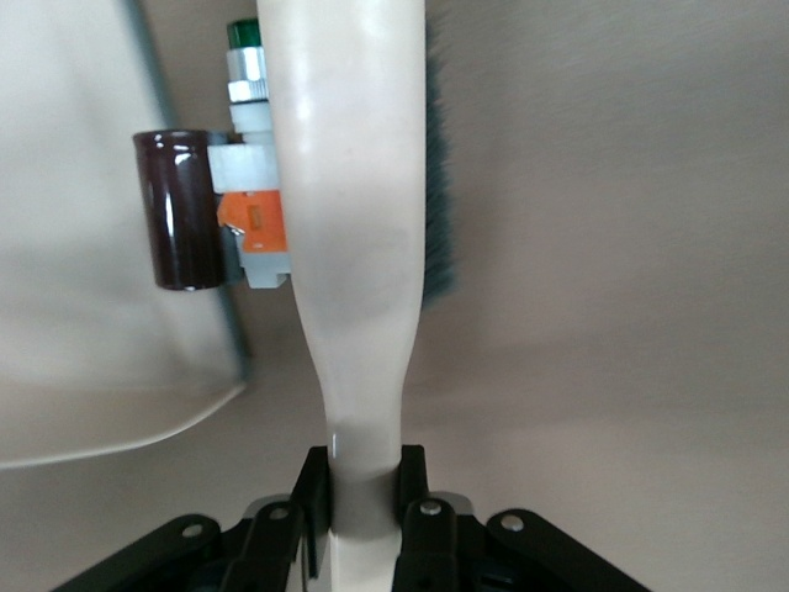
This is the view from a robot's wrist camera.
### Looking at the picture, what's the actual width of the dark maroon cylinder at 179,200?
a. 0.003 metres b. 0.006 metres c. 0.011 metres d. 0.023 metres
d

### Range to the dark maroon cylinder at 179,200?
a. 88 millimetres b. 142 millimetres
b

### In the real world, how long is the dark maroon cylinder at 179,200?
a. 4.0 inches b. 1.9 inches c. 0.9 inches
b

